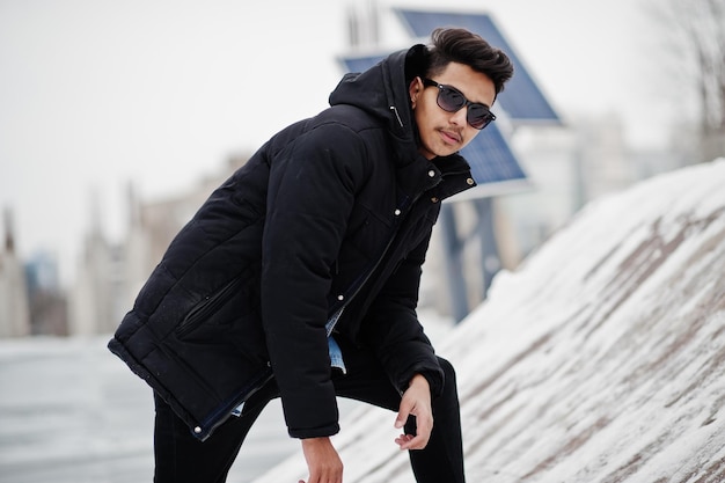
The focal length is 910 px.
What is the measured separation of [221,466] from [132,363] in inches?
16.4

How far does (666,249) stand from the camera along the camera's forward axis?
5.49 m

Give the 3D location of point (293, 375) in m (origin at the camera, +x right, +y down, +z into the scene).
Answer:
(-0.17, 0.33, 2.21)

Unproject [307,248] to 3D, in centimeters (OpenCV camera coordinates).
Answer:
(-13, 2, 221)

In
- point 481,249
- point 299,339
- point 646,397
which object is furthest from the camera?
point 481,249

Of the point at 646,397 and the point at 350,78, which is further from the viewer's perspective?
the point at 646,397

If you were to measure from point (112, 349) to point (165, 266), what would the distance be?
0.83ft

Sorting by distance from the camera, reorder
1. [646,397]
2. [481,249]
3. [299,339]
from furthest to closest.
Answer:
[481,249] → [646,397] → [299,339]

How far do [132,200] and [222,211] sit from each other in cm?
6485

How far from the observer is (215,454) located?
2.51 metres

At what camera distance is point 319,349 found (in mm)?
2221

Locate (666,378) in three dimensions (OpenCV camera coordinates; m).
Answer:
(1.37, 0.62, 4.09)

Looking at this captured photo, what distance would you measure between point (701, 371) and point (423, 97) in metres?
2.10

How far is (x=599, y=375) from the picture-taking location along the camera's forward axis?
4.58 m

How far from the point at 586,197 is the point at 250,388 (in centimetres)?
7323

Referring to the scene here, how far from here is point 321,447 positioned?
2.26 meters

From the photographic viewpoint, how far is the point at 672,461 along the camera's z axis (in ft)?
10.8

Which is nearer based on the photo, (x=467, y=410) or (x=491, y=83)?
(x=491, y=83)

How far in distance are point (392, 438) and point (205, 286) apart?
9.06ft

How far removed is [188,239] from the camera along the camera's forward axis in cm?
243

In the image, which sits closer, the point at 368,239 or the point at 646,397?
the point at 368,239

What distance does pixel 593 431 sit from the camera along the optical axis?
3.98 meters

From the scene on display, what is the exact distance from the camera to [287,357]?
2.21 metres
